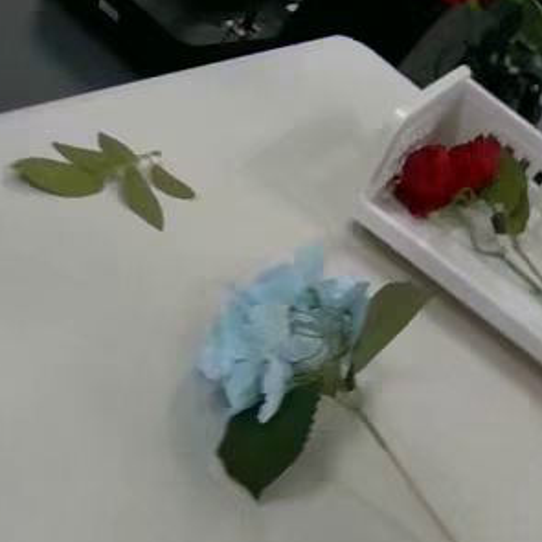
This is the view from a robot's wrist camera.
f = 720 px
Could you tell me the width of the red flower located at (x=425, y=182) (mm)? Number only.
57
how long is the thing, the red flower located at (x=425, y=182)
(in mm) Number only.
126
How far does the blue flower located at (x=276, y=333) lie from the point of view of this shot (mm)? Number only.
464
